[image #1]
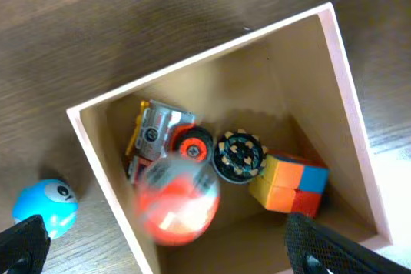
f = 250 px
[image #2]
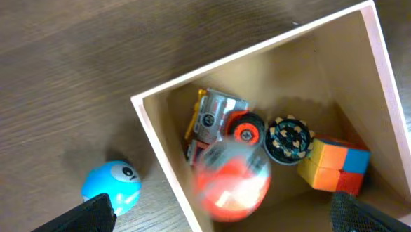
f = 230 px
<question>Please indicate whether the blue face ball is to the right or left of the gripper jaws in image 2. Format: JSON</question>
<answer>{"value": "left"}</answer>
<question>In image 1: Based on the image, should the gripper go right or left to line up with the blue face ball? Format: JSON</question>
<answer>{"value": "left"}</answer>
